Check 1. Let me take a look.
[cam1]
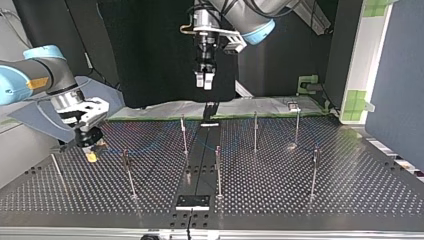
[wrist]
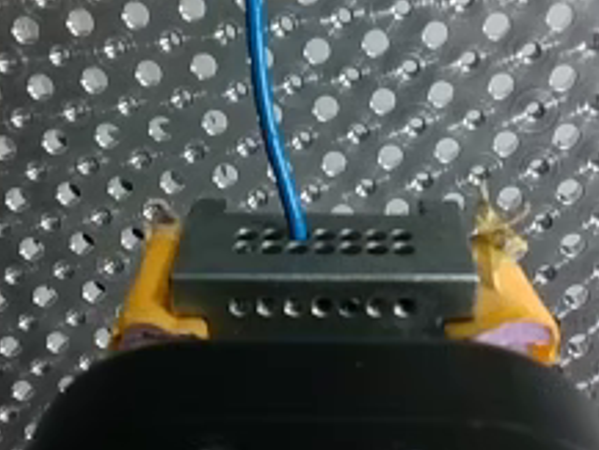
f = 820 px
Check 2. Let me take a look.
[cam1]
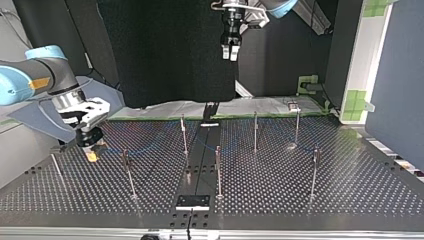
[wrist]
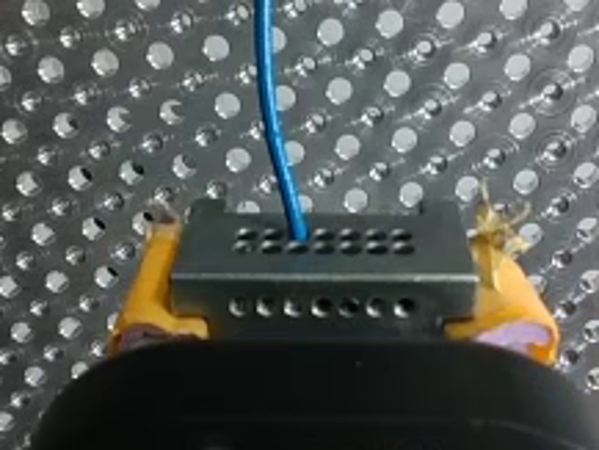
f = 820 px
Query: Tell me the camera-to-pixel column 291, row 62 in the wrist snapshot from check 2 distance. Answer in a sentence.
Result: The z-distance from the camera to pixel column 291, row 62 in the wrist snapshot from check 2 is 28.1 centimeters.
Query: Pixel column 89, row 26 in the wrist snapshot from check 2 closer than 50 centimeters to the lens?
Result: Yes.
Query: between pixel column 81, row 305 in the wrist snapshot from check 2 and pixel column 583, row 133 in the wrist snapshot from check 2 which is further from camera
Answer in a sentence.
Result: For pixel column 81, row 305 in the wrist snapshot from check 2 versus pixel column 583, row 133 in the wrist snapshot from check 2, the deeper object is pixel column 81, row 305 in the wrist snapshot from check 2.
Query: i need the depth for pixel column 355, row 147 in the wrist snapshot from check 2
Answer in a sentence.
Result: Along the camera's viewing axis, pixel column 355, row 147 in the wrist snapshot from check 2 is 28.8 centimeters out.
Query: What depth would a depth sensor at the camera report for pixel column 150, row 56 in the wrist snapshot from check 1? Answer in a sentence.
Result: Pixel column 150, row 56 in the wrist snapshot from check 1 has a depth from the camera of 28.7 centimeters.
